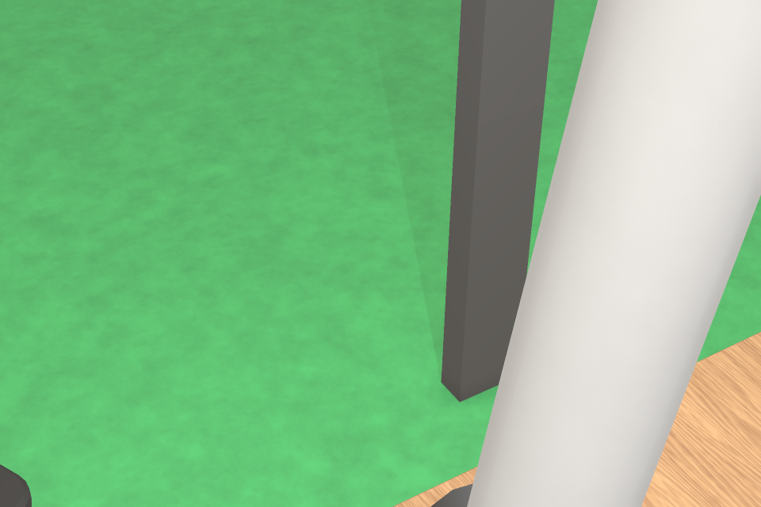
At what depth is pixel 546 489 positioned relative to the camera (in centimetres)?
58.5

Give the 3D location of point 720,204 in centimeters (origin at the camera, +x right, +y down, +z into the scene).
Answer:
(12.6, -1.8, 48.6)

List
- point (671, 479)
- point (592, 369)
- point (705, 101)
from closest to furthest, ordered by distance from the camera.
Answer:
1. point (705, 101)
2. point (592, 369)
3. point (671, 479)

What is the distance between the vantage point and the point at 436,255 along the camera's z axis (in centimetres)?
258.4

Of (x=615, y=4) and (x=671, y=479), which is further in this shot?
(x=671, y=479)

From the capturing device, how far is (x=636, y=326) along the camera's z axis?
52.0cm

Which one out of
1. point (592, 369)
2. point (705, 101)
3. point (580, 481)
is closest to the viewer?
point (705, 101)

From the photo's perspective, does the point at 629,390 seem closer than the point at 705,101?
No

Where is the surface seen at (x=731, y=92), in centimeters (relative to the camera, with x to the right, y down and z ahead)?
(12.1, -5.6, 45.2)

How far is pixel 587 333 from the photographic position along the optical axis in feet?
1.74

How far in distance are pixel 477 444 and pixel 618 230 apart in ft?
5.66

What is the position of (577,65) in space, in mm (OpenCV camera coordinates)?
(475, -454, 3164)

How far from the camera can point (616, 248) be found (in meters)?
0.50

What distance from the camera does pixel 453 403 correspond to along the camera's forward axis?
226.4 cm

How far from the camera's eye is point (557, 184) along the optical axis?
51.9 cm

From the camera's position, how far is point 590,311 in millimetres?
522

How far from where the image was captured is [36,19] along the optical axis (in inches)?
130.61

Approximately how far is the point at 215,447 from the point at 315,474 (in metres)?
0.18

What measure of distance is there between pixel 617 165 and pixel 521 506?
0.19m

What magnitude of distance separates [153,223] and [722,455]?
1.77 m

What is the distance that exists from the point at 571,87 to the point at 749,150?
2.65 meters

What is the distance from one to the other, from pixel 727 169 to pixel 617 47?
6.0 cm

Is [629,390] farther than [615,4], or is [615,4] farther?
[629,390]
